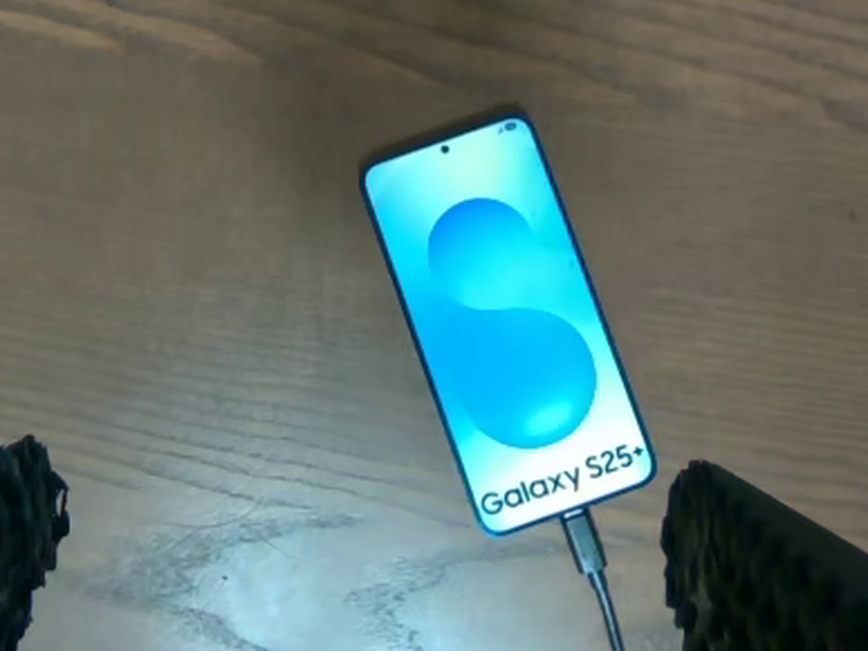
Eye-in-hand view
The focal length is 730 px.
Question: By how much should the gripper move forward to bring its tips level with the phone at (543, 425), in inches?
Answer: 6.1 inches

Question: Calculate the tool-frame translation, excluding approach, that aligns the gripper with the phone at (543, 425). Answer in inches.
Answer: 2.8 inches right / 4.6 inches down

